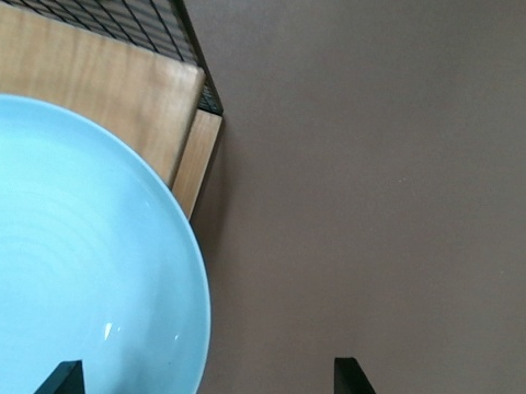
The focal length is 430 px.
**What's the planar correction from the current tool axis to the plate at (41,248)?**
left 7.7 centimeters / up 4.0 centimeters

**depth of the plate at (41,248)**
approximately 18.9 centimeters

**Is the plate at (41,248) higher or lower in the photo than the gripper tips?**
higher

